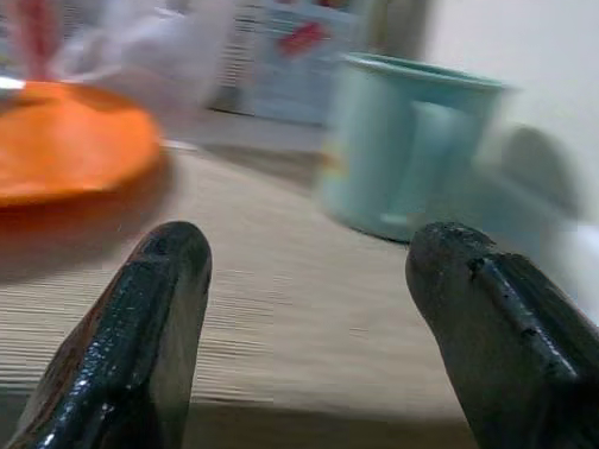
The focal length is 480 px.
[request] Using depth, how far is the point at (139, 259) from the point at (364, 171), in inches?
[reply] 7.5 inches
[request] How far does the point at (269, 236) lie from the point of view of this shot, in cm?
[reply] 22.4 centimetres
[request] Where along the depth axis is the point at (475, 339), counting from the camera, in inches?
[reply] 3.1 inches
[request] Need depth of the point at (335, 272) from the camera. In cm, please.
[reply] 20.7 centimetres
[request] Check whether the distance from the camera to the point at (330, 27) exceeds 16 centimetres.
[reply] yes
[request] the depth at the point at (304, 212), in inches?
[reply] 10.1 inches
